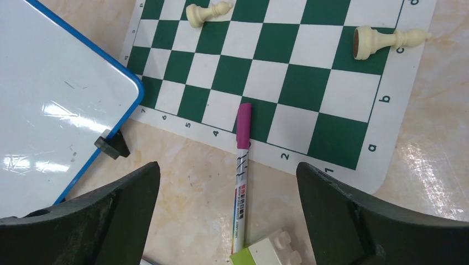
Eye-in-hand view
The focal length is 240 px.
Drawing a vertical divider line midway between the marker at (243, 129) and the blue strip at (54, 19), which side of it is the marker at (243, 129) on, right or left?
right

To tow the blue strip at (54, 19) farther from the marker at (243, 129), which way should the robot drag it, right or left?
left

